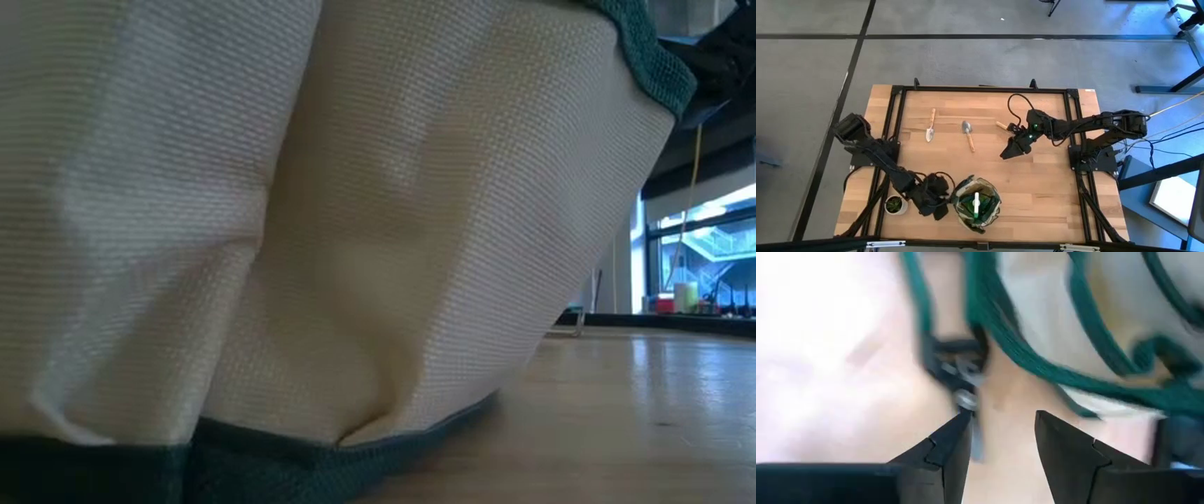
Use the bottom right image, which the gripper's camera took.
Q: I need to know whether the pruning shears at (959, 381) is less than 0.03 meters from the hand's fingertips. (yes/no)
A: no
